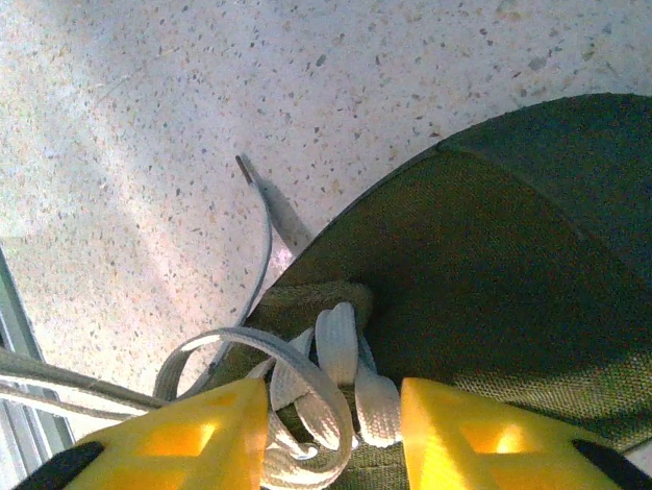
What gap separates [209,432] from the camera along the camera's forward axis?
7.0 cm

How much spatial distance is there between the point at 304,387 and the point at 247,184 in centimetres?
12.4

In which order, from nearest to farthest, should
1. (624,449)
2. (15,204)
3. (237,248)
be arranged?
(624,449), (237,248), (15,204)

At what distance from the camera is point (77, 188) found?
0.897ft

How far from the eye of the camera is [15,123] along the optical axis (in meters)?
0.313

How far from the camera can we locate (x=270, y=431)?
0.332 feet

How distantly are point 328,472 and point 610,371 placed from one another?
0.071m

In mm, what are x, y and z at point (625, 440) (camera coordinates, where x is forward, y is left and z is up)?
(97, -72, -47)

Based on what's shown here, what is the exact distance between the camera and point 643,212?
0.092 meters

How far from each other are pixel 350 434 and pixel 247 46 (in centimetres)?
17.8

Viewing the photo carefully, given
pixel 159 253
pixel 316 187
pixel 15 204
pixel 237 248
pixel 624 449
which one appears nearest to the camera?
pixel 624 449

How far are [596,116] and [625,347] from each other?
5.5cm

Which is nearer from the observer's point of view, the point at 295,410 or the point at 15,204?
the point at 295,410

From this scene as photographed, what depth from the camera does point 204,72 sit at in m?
0.211

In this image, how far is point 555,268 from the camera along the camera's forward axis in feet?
0.328

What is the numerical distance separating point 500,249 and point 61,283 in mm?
297

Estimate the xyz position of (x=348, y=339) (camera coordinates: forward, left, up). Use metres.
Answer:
(0.101, -0.006, -0.023)

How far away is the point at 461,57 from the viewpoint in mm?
147

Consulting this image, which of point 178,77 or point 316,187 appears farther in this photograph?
point 178,77

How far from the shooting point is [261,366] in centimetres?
11.2

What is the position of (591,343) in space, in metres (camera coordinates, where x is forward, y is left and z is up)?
(0.094, -0.062, -0.023)

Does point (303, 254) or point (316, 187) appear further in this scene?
point (316, 187)

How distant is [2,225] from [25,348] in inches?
4.05
